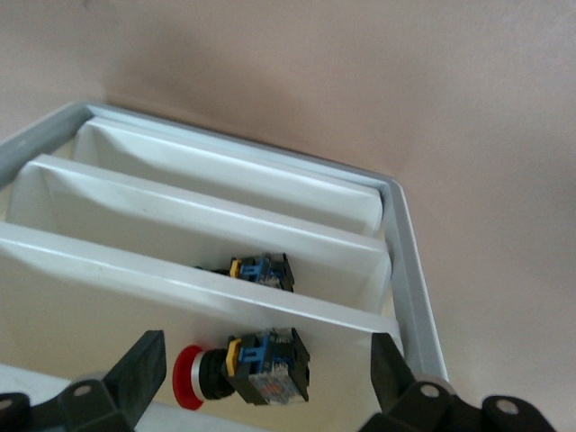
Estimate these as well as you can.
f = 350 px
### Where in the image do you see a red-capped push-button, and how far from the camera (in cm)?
(193, 378), 21 cm

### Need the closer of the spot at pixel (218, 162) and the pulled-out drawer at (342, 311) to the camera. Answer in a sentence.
That would be the pulled-out drawer at (342, 311).

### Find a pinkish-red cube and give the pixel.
The camera can't see the pinkish-red cube from here.

